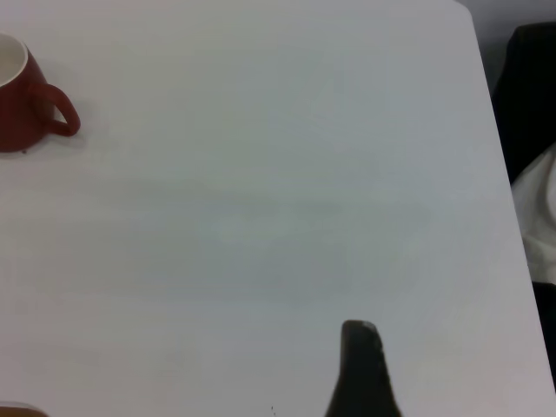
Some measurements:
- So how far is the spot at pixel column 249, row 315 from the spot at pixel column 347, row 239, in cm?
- 12.4 cm
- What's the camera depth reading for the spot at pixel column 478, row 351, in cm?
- 47.6 cm
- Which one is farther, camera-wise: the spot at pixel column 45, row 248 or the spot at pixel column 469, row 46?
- the spot at pixel column 469, row 46
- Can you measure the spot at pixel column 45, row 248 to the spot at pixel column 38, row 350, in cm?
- 9.5 cm
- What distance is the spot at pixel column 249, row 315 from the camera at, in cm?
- 47.5 cm
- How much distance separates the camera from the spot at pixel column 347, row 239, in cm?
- 52.1 cm
